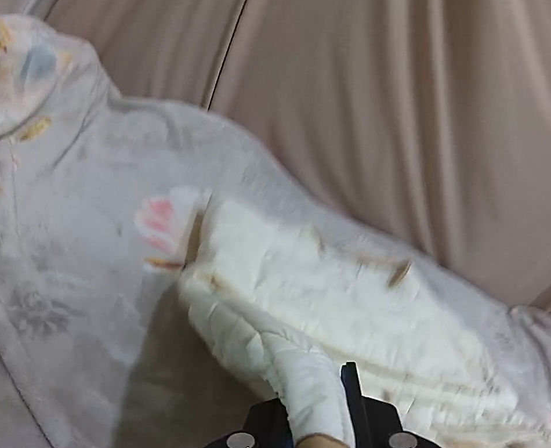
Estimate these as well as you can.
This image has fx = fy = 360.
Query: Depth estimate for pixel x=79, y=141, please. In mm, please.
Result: 448
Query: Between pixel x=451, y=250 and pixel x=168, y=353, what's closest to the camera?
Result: pixel x=168, y=353
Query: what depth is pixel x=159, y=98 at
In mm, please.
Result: 614
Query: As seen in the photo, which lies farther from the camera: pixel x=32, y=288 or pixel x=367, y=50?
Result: pixel x=367, y=50
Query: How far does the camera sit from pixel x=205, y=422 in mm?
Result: 236
